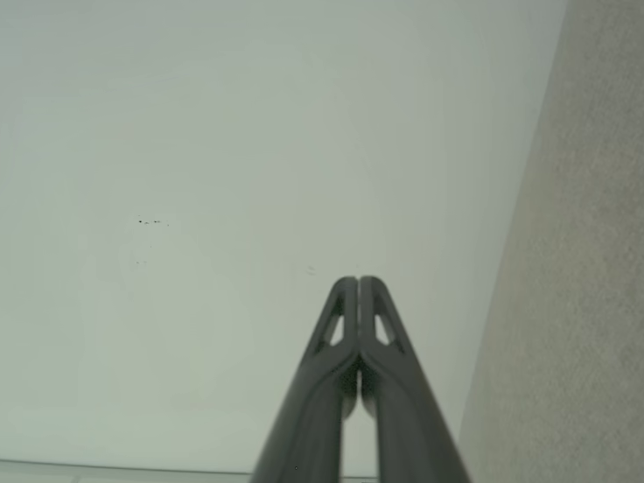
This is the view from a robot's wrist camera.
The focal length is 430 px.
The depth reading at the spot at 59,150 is 65.7 cm.
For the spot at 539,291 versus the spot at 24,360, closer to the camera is the spot at 539,291.
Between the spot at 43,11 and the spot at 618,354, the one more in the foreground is the spot at 618,354.
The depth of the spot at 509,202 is 60.4 cm.
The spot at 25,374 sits 97.2 cm from the camera.
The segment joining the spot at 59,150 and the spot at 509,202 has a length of 66.3 cm.
